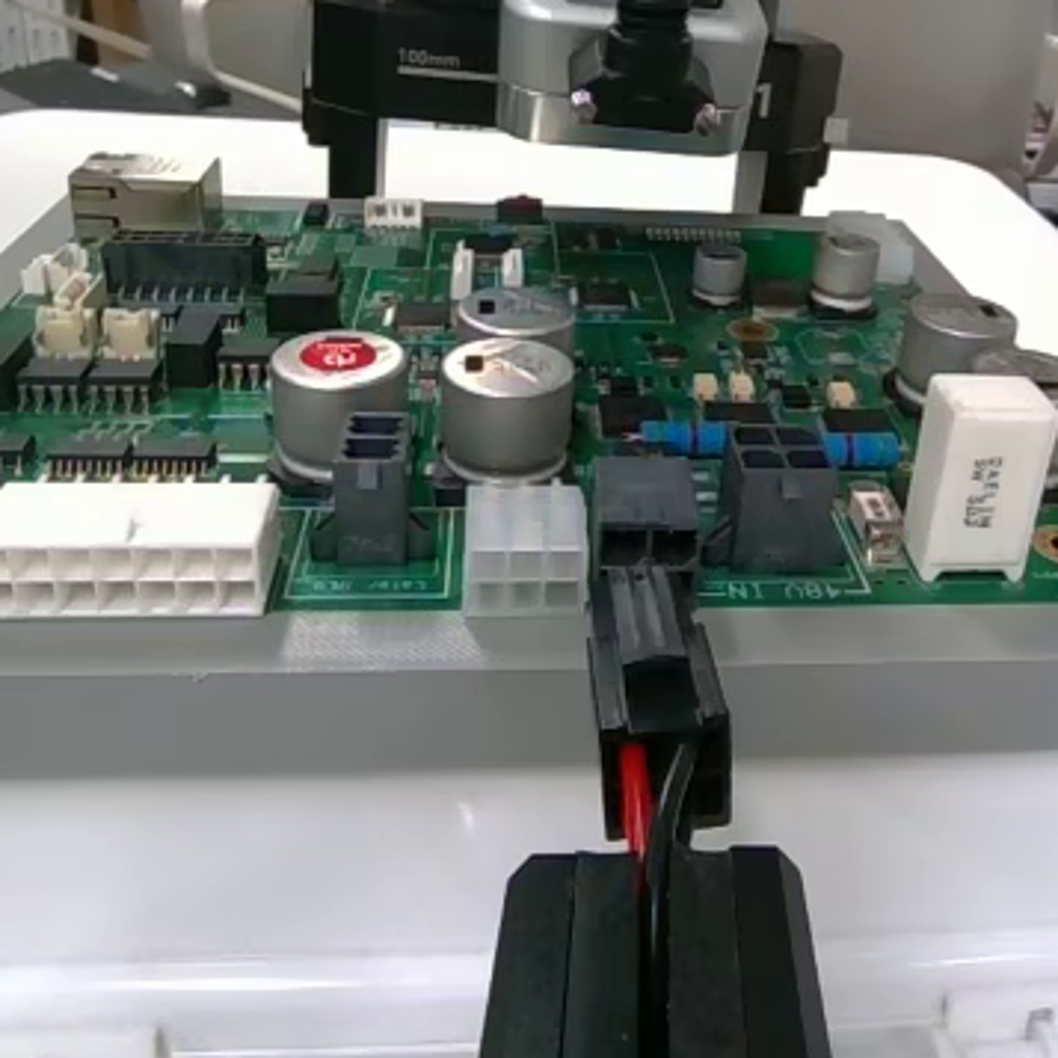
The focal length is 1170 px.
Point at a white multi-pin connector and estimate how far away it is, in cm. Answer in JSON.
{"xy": [131, 546], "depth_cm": 12.5}
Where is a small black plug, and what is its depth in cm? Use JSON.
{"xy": [659, 683], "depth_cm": 11.6}
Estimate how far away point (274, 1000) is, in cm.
14.3
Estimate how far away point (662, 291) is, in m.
0.230
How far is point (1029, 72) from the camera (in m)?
1.776
